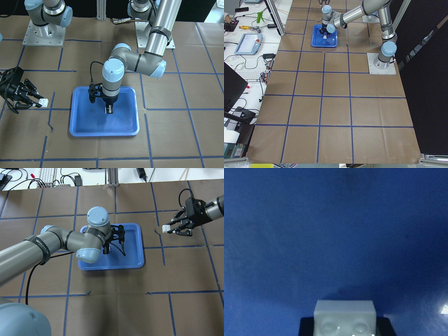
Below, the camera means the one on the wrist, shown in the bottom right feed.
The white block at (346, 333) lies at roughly 14.8 cm from the camera.
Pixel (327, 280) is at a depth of 16.9 cm.
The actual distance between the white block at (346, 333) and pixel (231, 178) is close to 10.8 cm.
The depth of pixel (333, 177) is 15.8 cm.
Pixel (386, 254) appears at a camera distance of 16.4 cm.
